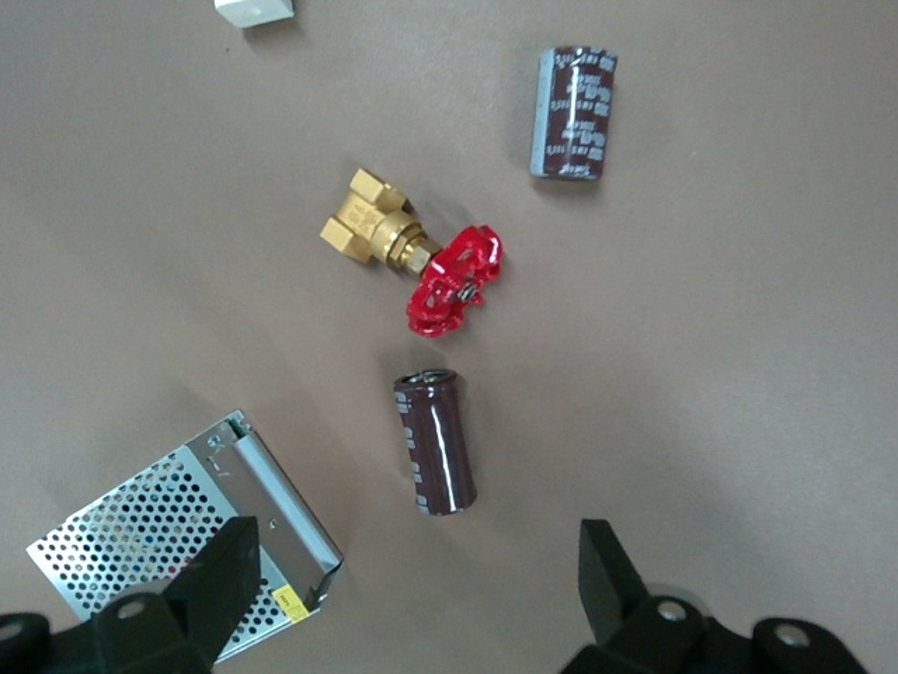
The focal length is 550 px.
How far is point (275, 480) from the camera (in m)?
0.28
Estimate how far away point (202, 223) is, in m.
0.26
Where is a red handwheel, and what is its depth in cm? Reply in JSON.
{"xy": [455, 280], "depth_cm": 20.8}
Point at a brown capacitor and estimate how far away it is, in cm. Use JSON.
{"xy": [435, 441], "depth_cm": 23.8}
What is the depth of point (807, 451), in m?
0.25
